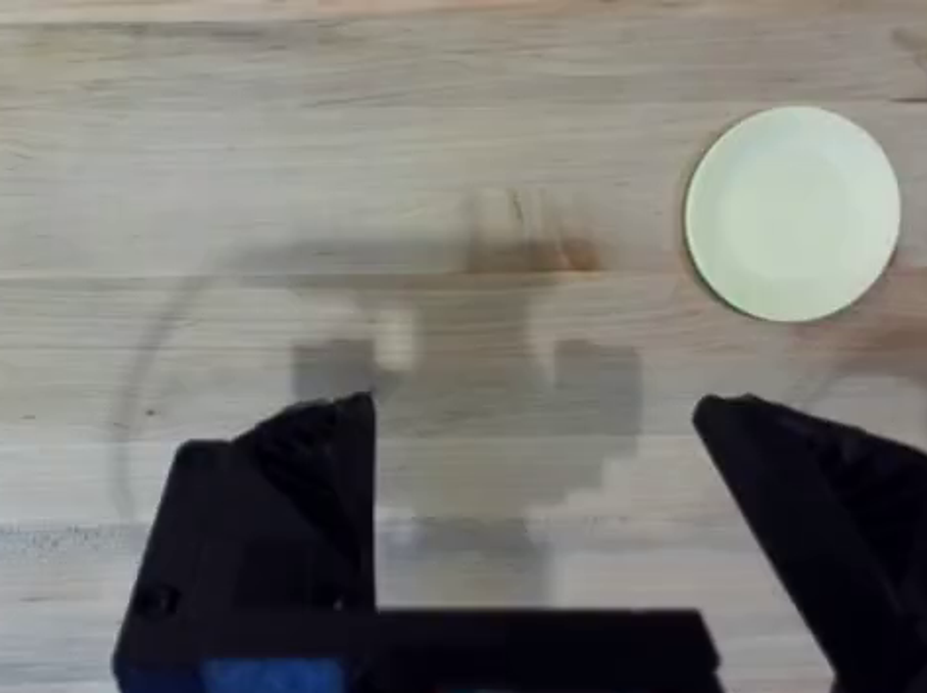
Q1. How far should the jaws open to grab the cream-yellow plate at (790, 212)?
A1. Just about 11.8 centimeters.

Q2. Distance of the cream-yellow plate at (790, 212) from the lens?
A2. About 38.7 centimeters.

